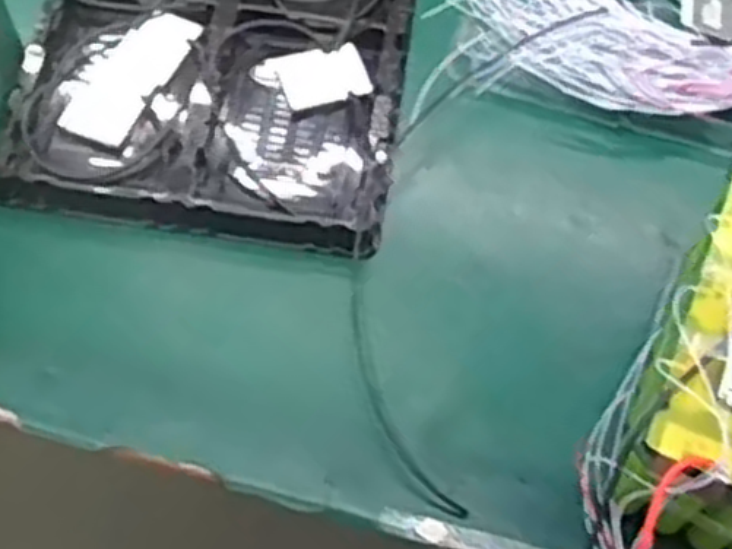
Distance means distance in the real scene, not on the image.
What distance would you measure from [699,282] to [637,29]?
1.091 feet

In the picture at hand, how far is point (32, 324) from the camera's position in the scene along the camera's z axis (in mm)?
896

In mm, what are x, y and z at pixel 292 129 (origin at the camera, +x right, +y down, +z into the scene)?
(-68, -136, 986)

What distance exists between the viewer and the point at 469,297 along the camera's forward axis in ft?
3.09

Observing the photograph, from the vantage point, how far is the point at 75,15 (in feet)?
3.36

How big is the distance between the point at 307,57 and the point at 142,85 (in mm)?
161

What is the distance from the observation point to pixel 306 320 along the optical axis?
0.91 metres

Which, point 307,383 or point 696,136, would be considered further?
point 696,136

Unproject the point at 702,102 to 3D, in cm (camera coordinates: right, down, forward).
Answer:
(31.6, -16.2, 100.0)

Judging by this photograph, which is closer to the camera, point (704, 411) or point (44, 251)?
point (704, 411)

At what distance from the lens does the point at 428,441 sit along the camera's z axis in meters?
0.86

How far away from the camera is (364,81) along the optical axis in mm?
1014

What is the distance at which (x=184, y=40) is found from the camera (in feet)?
3.35

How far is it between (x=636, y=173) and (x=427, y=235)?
0.708ft

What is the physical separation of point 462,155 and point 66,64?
0.39 meters

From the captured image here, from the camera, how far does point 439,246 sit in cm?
96.3

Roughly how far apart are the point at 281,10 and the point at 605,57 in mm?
319

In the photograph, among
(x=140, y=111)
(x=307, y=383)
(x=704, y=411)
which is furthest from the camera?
(x=140, y=111)

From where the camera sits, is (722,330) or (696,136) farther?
(696,136)

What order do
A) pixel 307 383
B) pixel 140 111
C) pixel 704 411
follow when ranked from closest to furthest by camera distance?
1. pixel 704 411
2. pixel 307 383
3. pixel 140 111

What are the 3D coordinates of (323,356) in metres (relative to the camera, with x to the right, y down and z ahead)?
(-0.036, 0.069, 0.892)

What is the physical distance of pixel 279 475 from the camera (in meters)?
0.85

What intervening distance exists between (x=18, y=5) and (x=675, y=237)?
2.154 ft
